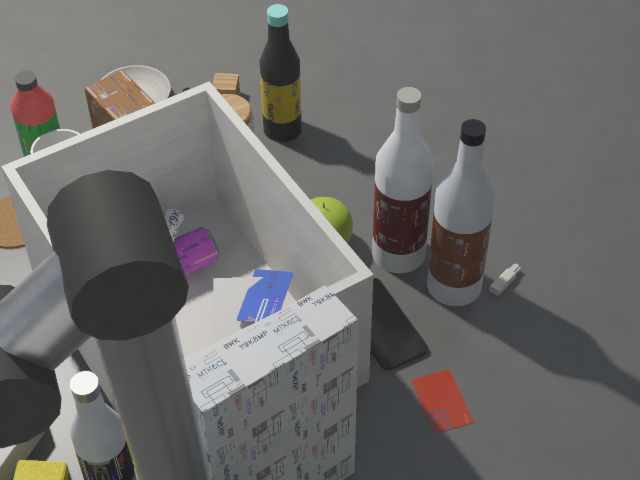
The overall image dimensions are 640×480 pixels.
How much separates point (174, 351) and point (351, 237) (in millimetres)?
853

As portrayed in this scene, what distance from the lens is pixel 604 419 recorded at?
1518 millimetres

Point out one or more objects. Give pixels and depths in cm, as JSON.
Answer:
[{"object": "bottle", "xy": [280, 80], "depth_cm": 175.7}]

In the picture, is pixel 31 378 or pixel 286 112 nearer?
pixel 31 378

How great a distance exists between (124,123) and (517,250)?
581 mm

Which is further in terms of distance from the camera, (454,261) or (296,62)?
(296,62)

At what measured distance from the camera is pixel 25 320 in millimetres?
809

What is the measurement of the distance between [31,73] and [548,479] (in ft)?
2.99

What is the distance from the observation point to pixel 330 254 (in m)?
1.45

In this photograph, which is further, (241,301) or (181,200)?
(181,200)

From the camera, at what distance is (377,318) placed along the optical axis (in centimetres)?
161.6

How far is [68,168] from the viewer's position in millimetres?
1562

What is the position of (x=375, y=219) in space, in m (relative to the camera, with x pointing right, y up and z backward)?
(0.076, 0.028, -1.631)

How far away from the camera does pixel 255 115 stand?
189.2cm

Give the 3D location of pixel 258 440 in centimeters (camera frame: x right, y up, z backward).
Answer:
(-6.5, -21.3, -126.7)

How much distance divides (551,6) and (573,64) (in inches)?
6.05

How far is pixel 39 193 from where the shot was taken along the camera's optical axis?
1563 millimetres

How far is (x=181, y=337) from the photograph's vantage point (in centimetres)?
160.4
